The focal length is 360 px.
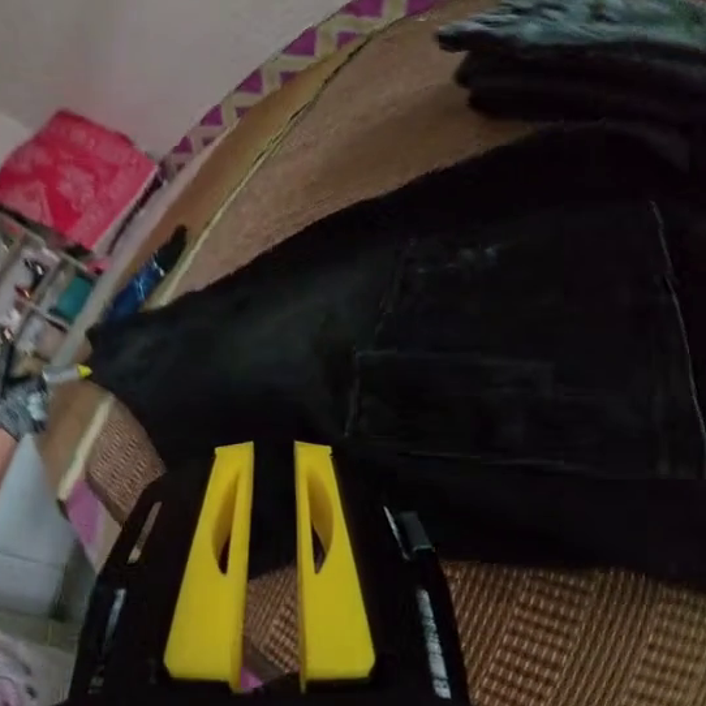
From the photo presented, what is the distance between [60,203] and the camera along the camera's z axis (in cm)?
259.5

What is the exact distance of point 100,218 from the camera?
2.83 meters

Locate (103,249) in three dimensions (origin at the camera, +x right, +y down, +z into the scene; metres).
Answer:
(-2.220, -1.103, 2.898)

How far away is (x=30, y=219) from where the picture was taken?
2.43 metres

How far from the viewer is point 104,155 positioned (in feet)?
9.39

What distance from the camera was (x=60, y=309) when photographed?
9.522ft

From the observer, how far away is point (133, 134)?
2.96 m

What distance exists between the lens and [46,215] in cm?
251.6

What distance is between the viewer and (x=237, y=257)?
799 mm

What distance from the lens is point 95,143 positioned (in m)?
2.81

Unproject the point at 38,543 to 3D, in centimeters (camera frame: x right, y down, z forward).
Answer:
(-269.2, 153.6, 206.4)
